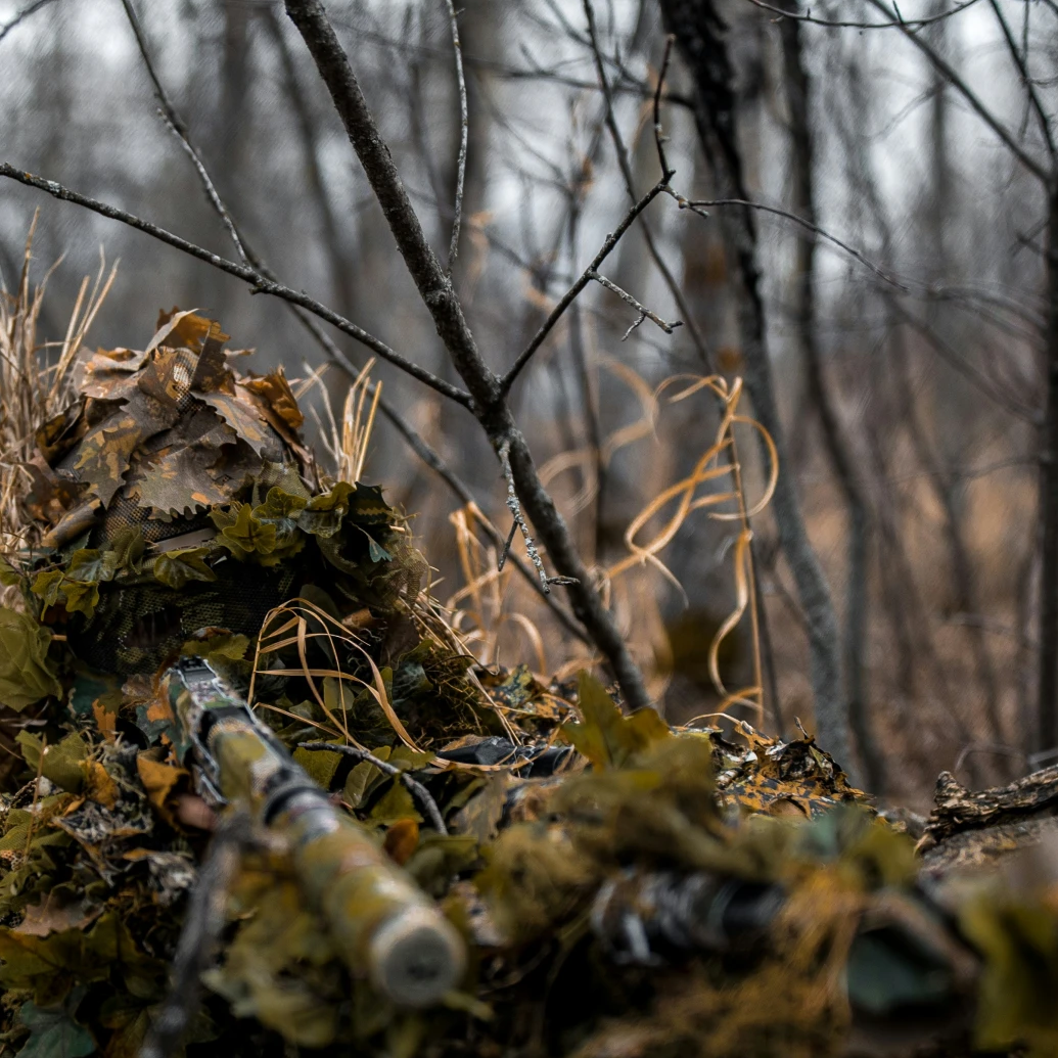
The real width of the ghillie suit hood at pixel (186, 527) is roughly 0.34 m.
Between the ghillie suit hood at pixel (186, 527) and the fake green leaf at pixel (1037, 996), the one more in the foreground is the fake green leaf.
